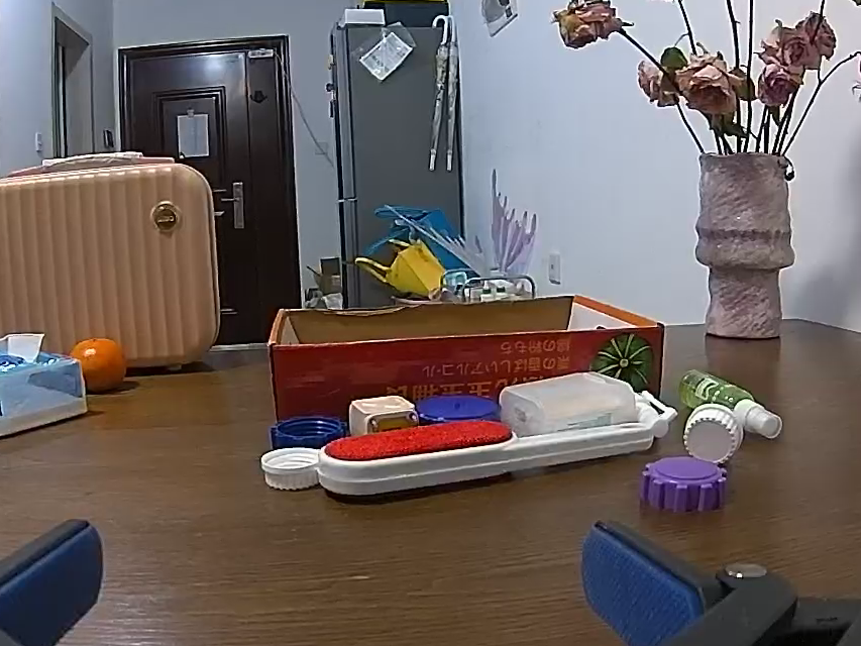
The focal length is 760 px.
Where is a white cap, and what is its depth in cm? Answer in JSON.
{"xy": [710, 430], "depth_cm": 45.4}
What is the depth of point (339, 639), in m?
0.300
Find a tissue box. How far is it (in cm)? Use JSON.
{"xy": [3, 393], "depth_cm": 60.8}
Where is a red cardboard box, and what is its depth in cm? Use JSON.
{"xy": [412, 352], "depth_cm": 59.6}
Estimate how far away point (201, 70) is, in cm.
493.8
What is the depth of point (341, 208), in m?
3.531
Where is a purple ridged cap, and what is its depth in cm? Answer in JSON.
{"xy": [670, 485], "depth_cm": 40.2}
